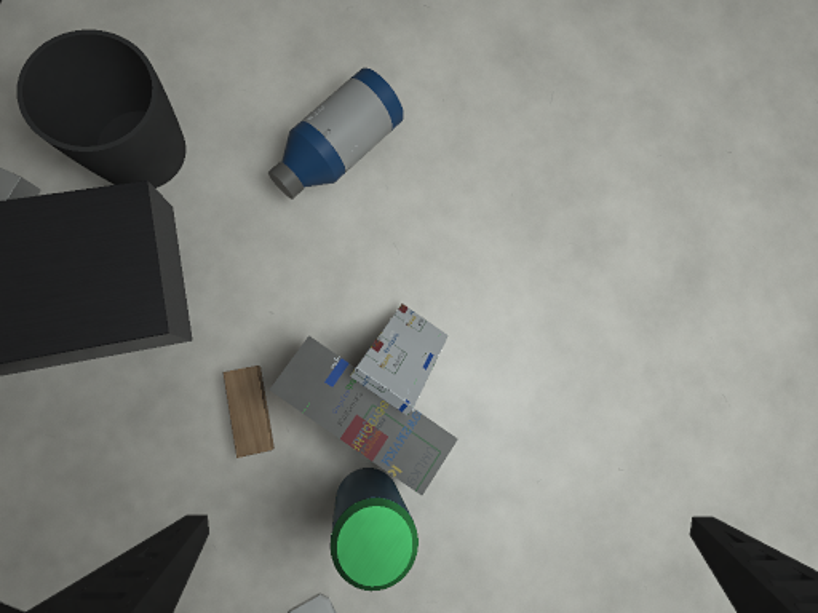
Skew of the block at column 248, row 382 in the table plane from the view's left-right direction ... 78 deg
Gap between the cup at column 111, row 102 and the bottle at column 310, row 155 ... 78 mm
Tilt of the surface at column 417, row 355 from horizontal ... 48 deg
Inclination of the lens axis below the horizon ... 79 deg
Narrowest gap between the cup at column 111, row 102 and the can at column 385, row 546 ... 293 mm
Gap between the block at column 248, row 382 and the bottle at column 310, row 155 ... 145 mm
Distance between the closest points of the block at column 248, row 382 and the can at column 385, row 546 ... 63 mm
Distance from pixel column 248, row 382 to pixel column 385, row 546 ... 186 mm
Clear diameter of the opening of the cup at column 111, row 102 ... 87 mm
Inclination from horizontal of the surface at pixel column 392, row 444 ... 0 deg
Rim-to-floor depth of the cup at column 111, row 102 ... 93 mm
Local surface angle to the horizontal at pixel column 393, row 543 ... 0 deg
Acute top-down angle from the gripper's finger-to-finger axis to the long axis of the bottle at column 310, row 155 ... 46 deg
